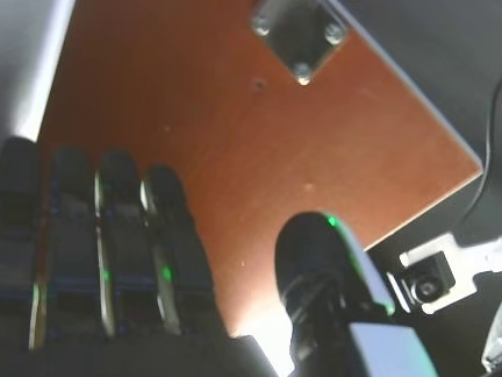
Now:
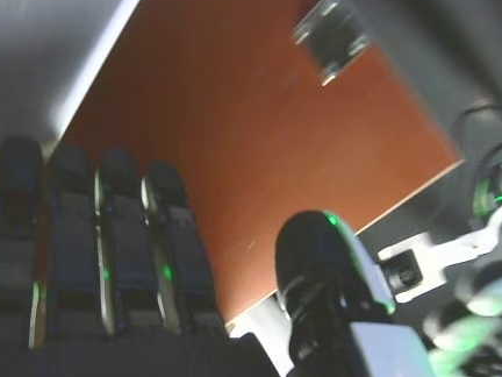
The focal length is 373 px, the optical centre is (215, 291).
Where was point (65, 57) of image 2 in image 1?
[16, 77]
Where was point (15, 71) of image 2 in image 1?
out of view
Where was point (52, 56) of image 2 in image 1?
out of view
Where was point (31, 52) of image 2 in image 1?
out of view
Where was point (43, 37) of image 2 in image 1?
out of view
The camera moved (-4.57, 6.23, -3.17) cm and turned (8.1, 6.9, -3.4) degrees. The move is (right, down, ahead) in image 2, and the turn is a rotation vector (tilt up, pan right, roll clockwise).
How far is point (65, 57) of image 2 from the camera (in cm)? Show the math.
In image 1: (16, 77)
Lens distortion: too large to triangulate
Depth: about 29.1 cm
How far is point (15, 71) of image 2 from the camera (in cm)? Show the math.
In image 1: out of view, so can't triangulate
Depth: about 26.1 cm
